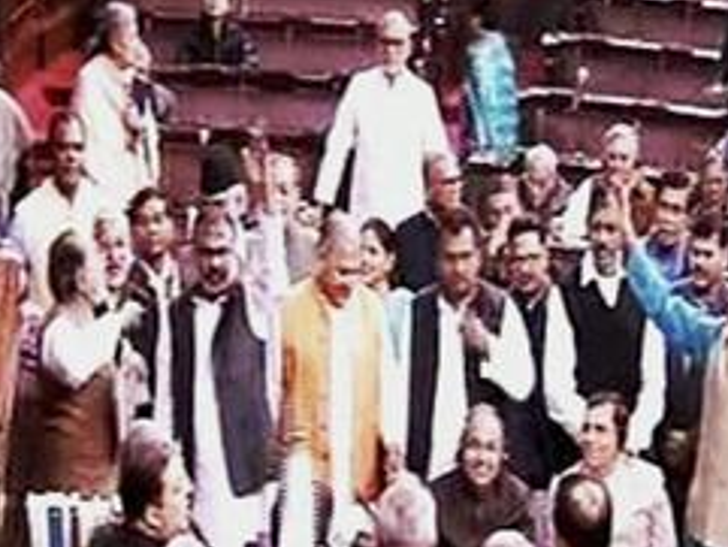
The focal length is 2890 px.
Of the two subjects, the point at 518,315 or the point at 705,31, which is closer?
the point at 518,315

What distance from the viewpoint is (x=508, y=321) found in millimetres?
7284

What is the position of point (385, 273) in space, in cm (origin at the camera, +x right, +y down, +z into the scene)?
(5, 0, 735)

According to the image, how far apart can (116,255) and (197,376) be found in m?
0.48

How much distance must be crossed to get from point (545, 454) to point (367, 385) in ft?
2.15

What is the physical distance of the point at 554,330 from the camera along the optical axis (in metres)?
7.39

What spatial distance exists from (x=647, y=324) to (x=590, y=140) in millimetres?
3608

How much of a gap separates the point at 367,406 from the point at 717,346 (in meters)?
0.91

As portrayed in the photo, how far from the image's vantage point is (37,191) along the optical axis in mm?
7826

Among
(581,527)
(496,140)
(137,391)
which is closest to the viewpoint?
(581,527)

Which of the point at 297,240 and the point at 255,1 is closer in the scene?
the point at 297,240

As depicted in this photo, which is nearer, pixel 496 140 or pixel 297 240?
pixel 297 240

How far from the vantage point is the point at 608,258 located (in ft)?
24.8

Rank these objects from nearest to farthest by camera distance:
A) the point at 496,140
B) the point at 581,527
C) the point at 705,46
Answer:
the point at 581,527 → the point at 496,140 → the point at 705,46

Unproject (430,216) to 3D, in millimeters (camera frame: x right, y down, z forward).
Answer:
(187, -162, 8156)

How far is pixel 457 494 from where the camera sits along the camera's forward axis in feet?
20.5

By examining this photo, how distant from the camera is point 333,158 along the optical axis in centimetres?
968

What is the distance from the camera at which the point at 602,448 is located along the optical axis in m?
6.57

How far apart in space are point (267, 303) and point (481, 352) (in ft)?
1.81

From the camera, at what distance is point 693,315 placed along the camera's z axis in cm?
757

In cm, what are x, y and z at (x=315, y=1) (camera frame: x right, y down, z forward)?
(-22, -124, 1326)

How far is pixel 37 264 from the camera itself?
25.0ft

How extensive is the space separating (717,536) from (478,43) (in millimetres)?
3777
